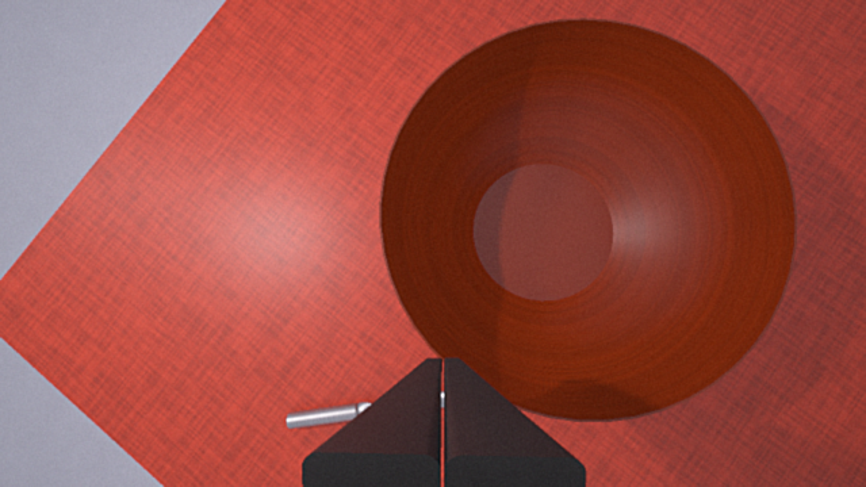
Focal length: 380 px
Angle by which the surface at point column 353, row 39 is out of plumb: 90 deg
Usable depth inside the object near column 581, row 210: 9 centimetres
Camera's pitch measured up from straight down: 6 deg
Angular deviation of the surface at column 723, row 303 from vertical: 22 deg
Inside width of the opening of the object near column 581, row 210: 22 centimetres
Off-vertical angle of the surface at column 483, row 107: 32 deg
